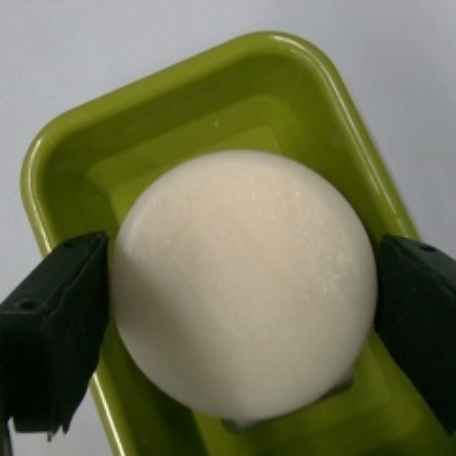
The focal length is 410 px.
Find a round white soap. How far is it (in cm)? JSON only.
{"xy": [244, 284], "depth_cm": 7.7}
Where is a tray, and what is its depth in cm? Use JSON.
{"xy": [253, 95], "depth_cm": 12.5}
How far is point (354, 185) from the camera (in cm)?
10.8
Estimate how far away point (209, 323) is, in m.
0.078
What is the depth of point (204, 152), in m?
0.133
